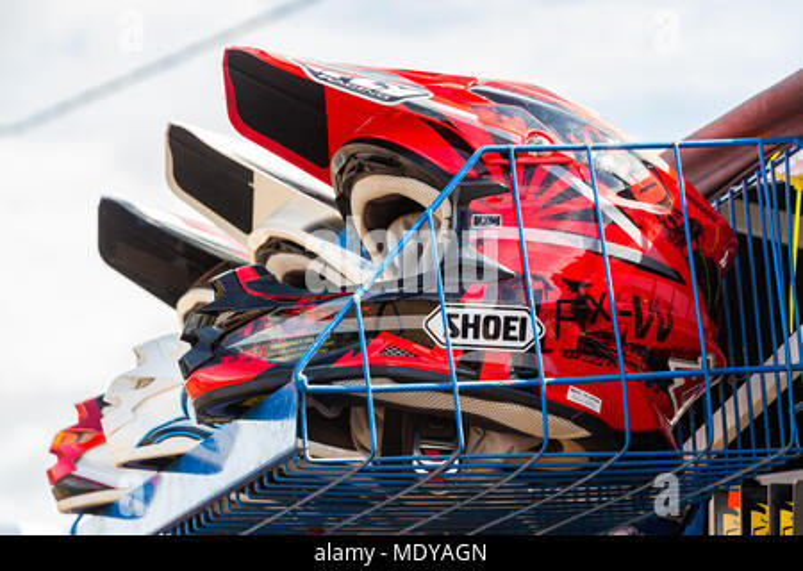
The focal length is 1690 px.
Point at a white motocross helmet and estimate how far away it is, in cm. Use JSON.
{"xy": [152, 409], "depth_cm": 173.1}
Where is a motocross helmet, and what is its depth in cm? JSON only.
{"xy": [479, 223], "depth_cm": 118.2}
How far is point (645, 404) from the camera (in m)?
1.20
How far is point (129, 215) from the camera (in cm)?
183.1
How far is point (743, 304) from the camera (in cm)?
139.3
